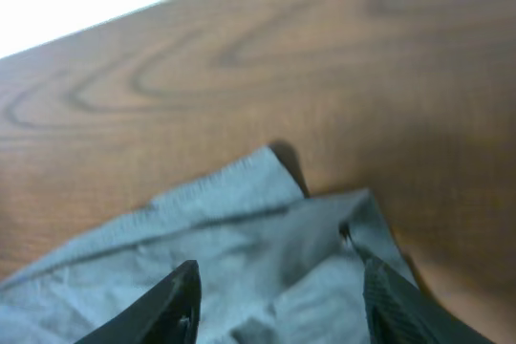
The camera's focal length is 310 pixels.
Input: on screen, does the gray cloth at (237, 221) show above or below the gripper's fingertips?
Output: above
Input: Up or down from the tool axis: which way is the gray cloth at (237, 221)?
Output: down
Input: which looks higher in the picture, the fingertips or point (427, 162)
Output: point (427, 162)
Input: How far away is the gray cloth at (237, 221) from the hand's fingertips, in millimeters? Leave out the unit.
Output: 130
